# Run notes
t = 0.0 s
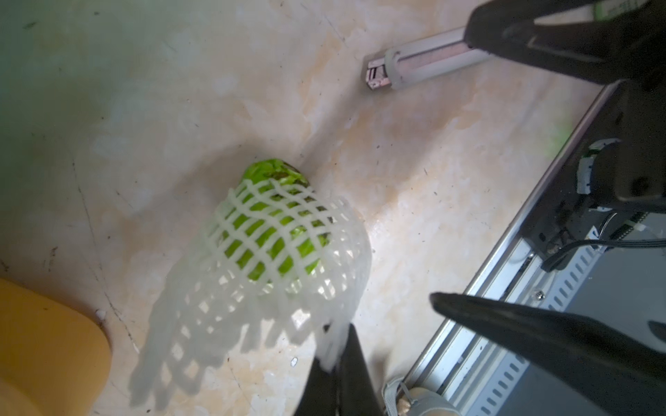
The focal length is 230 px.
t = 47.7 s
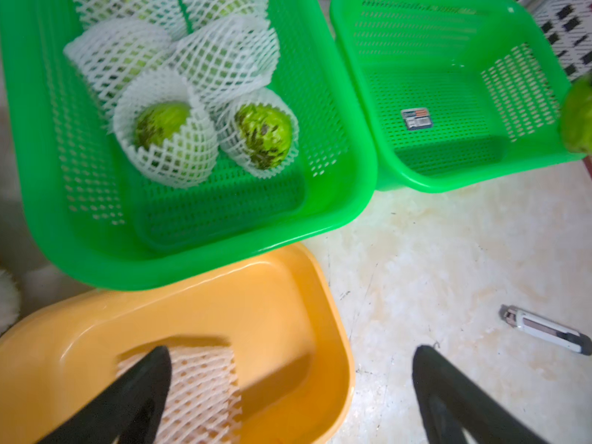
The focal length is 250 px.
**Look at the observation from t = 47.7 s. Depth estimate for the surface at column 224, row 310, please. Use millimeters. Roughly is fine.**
254 mm

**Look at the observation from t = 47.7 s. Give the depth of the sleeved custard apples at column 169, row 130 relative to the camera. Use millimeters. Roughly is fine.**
201 mm

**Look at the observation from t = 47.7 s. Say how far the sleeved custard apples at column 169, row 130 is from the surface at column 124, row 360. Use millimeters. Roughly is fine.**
194 mm

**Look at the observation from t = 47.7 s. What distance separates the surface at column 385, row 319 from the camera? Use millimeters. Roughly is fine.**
308 mm

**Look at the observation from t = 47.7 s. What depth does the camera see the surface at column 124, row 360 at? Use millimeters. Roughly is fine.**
221 mm

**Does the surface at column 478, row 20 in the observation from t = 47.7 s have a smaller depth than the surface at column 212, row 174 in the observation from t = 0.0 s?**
no

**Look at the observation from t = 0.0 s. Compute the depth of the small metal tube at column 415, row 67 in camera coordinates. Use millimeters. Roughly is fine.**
184 mm

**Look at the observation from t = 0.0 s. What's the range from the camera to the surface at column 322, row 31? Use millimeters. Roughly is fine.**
173 mm

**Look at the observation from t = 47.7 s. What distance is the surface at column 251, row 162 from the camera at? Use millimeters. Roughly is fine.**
261 mm

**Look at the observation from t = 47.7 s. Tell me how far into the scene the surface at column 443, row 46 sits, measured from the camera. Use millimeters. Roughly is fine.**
415 mm

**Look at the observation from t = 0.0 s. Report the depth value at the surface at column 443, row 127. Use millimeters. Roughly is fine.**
208 mm

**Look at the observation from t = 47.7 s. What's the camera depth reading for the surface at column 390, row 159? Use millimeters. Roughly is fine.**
245 mm

